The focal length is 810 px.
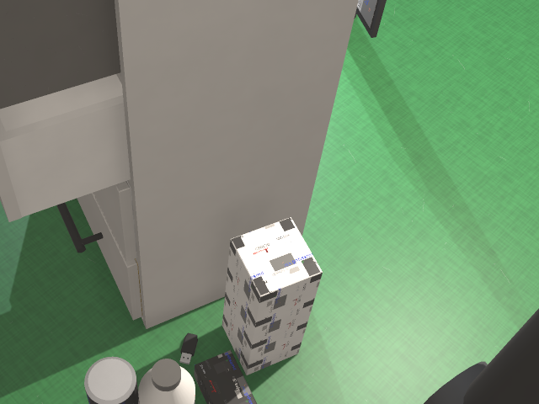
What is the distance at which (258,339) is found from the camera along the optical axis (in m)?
0.91

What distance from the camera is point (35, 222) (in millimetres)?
1080

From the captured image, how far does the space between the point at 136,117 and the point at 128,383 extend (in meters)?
0.30

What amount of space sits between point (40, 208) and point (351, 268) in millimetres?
482

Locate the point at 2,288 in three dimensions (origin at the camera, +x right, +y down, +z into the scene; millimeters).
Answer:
(-338, 109, 1022)

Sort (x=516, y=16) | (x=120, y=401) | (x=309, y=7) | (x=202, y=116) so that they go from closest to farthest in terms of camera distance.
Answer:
(x=309, y=7), (x=202, y=116), (x=120, y=401), (x=516, y=16)

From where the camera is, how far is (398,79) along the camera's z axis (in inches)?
50.65

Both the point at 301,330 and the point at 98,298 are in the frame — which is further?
the point at 98,298

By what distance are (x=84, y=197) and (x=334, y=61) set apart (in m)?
0.42

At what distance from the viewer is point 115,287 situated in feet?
3.40

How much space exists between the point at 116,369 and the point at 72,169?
0.24 m

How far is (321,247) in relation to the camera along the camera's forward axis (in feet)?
3.60

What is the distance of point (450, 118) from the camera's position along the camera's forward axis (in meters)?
1.25

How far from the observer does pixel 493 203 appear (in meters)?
1.17

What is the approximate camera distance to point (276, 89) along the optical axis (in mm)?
736

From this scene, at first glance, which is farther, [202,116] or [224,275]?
[224,275]

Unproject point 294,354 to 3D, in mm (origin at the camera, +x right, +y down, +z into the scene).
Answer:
(31, 191, 1005)

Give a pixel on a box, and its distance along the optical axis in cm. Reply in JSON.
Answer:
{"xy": [269, 294], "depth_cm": 81.6}

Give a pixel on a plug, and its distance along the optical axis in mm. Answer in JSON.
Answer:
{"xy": [189, 348], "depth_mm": 990}
